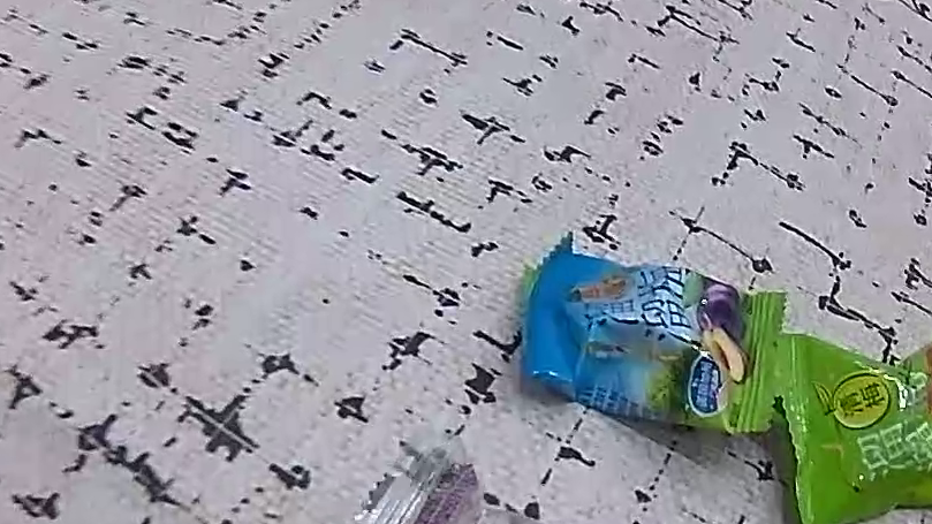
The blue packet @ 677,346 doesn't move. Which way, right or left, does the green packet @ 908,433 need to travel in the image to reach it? left
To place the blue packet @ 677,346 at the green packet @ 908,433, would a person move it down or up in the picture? down
